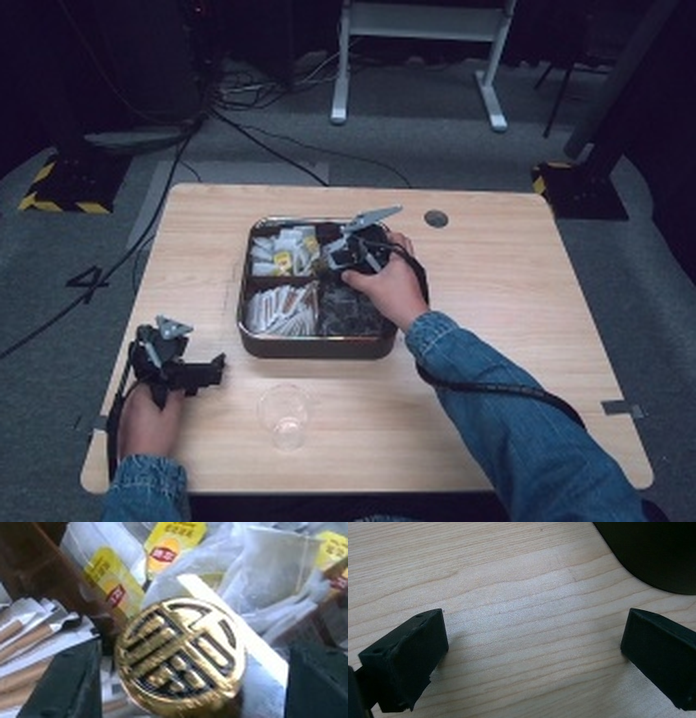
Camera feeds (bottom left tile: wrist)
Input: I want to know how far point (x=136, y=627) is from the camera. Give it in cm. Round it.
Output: That's 11 centimeters.
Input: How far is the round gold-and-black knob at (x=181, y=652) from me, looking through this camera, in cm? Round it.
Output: That's 11 centimeters.
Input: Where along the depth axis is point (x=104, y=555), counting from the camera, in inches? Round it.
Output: Its depth is about 7 inches.
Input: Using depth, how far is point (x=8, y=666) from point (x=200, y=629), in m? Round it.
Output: About 0.09 meters apart.
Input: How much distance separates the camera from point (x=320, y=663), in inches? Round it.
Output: About 3 inches.
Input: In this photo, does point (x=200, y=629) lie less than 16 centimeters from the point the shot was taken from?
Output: yes
